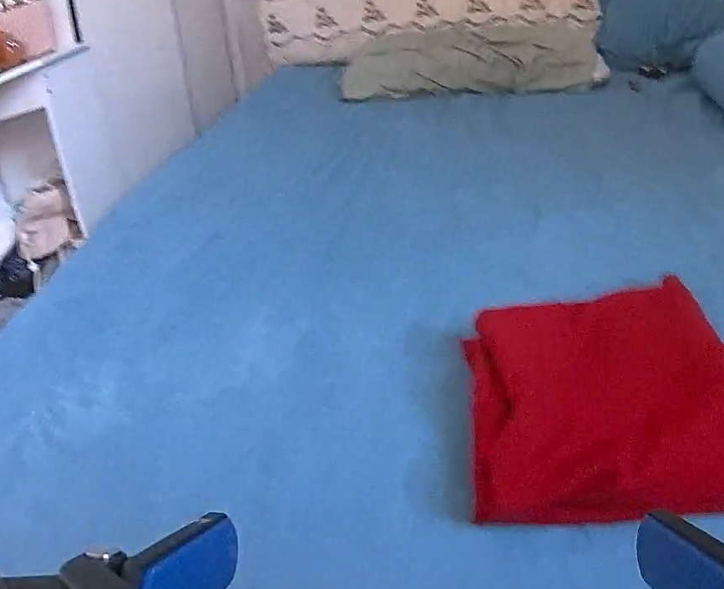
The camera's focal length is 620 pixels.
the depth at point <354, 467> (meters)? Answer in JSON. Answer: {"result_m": 0.274}
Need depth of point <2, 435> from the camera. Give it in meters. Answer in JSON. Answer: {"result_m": 0.312}
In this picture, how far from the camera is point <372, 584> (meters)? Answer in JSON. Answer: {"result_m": 0.219}
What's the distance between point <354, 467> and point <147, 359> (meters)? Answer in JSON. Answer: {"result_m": 0.162}
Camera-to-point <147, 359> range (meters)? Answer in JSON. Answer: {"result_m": 0.364}
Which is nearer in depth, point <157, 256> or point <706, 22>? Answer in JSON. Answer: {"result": "point <157, 256>"}
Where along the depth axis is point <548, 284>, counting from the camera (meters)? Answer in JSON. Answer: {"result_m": 0.401}
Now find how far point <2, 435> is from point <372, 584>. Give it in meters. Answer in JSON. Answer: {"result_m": 0.237}
